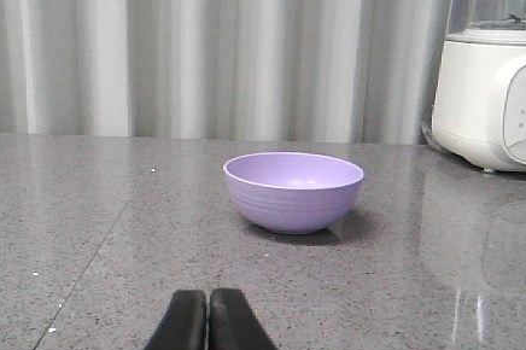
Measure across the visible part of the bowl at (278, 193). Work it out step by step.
Actual size ≈ 11.5 cm
Edges: (231, 193), (357, 193)
Size in the image = 357 - 231 = 126 px
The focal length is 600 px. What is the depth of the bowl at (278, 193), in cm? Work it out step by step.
Depth = focal length × actual size / size in the image = 600 × 11.5 / 126 = 54.8 cm
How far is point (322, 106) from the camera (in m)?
0.99
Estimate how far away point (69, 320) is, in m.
0.42
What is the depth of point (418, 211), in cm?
64.5
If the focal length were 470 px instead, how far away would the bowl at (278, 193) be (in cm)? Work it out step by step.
Depth = focal length × actual size / size in the image = 470 × 11.5 / 126 = 42.9 cm
